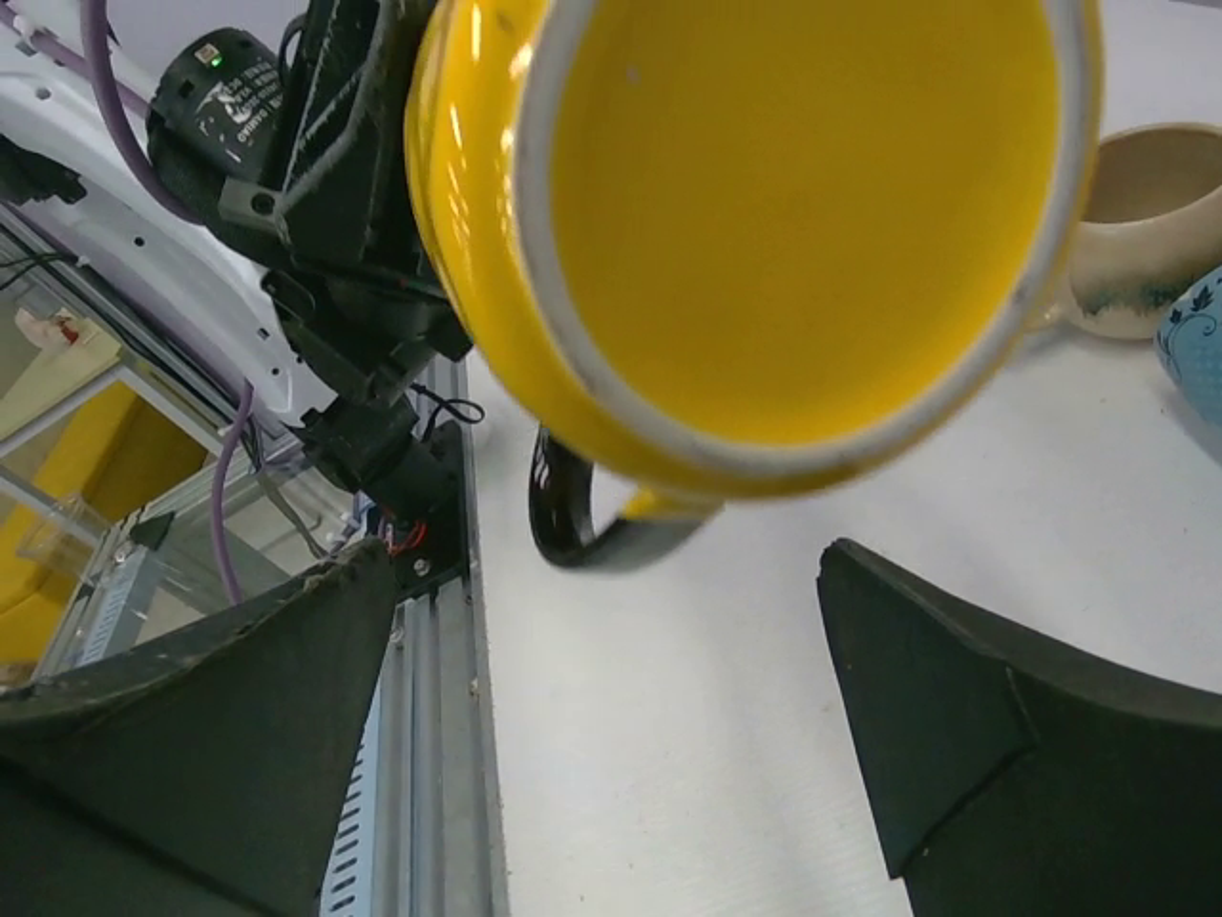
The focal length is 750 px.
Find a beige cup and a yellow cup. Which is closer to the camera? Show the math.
Beige cup: at (1148, 239), depth ≈ 35.4 cm
Yellow cup: at (739, 237), depth ≈ 8.2 cm
Compare the depths: 8.2 < 35.4
Answer: yellow cup
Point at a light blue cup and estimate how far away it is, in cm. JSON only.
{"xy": [1190, 339], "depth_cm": 32.9}
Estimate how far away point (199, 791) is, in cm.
7.8
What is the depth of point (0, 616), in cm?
204.2
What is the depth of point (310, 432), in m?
0.537
